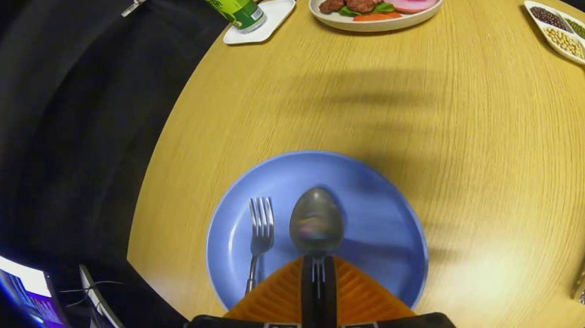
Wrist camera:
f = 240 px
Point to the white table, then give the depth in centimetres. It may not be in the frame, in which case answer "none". none
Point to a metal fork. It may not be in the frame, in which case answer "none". (260, 234)
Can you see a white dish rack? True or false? false
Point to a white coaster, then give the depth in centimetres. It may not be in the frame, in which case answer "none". (264, 22), 38.0 cm
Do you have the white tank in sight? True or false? false
